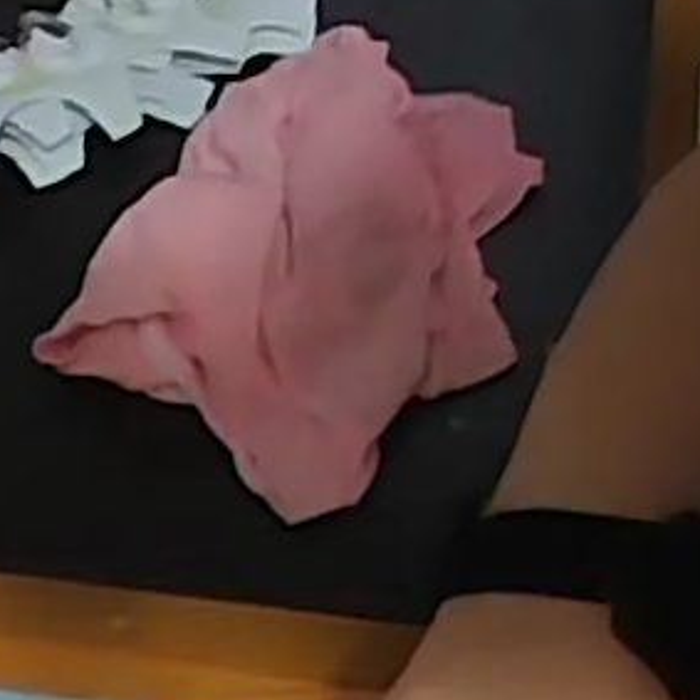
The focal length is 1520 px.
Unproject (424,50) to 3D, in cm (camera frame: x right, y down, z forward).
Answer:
(3.1, -12.7, 66.2)

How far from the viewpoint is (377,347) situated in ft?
1.56

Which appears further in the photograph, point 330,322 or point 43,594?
point 330,322

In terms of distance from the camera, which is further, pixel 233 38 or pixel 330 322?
pixel 233 38

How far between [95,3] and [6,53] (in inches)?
1.73

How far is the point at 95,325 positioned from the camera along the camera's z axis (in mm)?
474

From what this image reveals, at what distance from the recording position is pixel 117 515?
576 millimetres

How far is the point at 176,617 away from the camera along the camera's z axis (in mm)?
418

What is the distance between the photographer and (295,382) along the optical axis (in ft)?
1.51

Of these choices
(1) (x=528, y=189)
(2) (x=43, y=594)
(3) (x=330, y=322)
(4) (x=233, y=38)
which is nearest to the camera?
(2) (x=43, y=594)

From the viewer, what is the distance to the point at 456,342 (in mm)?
484

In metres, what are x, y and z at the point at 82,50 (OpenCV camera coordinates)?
(-0.103, -0.115, 0.585)

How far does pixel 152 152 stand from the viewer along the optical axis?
574mm

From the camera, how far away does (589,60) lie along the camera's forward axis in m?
0.69

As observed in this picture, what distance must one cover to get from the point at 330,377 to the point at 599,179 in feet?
0.95

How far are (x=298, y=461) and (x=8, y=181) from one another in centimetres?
18.2

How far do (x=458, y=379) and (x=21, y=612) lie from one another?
15.3cm

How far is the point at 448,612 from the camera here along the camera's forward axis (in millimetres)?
332

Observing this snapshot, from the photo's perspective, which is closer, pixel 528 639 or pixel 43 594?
pixel 528 639

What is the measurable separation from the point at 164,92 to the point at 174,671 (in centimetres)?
26.4

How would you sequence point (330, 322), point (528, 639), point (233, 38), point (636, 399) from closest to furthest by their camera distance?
point (528, 639) → point (636, 399) → point (330, 322) → point (233, 38)

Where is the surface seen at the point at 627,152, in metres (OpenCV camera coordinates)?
(0.124, -0.089, 0.708)

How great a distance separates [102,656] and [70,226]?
8.27 inches
